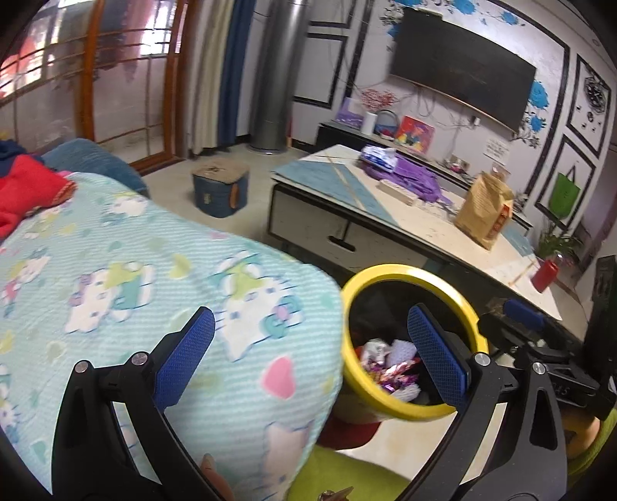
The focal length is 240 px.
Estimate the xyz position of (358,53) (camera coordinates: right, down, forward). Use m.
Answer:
(0.464, -1.797, 1.650)

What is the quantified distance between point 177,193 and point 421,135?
6.631ft

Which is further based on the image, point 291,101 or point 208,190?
point 291,101

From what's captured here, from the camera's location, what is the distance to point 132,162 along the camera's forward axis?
4.864 feet

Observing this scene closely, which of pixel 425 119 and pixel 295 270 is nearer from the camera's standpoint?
pixel 295 270

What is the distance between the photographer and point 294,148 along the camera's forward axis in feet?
8.152

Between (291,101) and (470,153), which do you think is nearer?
(470,153)

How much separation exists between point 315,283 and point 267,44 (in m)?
2.397

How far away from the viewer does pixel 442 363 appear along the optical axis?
0.071m

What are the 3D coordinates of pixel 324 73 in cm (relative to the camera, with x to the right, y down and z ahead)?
(15.8, -169.7, 189.0)

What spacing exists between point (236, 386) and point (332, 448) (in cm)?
44.0

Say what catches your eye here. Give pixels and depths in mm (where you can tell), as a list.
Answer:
- light blue cartoon-cat blanket (154, 270): 231 mm
- red bottle (546, 274)
- brown paper bag (486, 208): 673 mm
- low table (386, 218): 730 mm
- blue box stool (220, 189): 1164 mm

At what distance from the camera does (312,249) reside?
92.8 centimetres

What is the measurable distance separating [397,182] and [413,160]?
0.826 meters

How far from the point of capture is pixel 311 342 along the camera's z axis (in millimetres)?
204

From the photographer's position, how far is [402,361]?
1.418 feet

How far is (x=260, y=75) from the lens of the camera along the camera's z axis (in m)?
1.826

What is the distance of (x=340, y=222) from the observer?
794mm
